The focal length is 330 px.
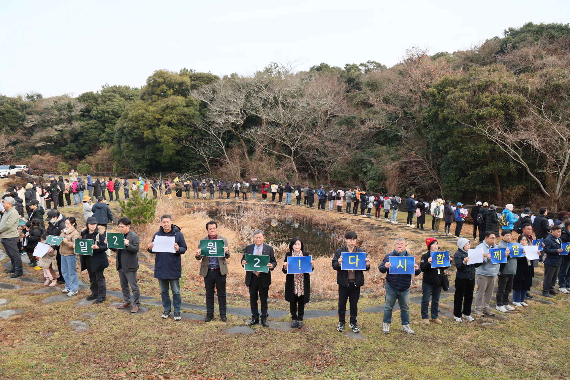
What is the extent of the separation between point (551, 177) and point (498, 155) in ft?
8.70

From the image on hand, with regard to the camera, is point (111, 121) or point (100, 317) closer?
point (100, 317)

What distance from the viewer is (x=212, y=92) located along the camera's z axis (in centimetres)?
3356

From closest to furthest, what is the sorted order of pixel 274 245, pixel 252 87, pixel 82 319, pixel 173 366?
pixel 173 366, pixel 82 319, pixel 274 245, pixel 252 87

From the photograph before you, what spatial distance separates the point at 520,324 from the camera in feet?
20.8

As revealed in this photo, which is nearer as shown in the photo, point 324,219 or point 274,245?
point 274,245

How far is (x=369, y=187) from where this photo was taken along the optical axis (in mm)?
24516

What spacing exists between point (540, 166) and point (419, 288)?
13.1m

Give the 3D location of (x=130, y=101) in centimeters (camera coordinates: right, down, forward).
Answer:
(-2006, -1144, 4334)

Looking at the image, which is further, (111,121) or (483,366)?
(111,121)

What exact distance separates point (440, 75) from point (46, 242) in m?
23.3

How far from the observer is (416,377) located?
14.5 feet

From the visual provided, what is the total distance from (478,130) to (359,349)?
1621 centimetres

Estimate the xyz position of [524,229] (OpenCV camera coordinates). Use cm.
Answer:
(530, 87, 742)

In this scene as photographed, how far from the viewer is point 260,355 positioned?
4.91 meters

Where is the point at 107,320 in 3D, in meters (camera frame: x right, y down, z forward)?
(-3.07, 2.25, 5.79)

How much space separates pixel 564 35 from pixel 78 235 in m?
27.4

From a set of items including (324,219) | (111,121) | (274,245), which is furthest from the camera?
(111,121)

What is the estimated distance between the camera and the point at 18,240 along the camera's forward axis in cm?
793

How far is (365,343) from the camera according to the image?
5.36 meters

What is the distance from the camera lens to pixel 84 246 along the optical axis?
21.0 feet

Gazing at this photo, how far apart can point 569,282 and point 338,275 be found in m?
6.74

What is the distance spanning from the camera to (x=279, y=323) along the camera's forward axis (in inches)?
241
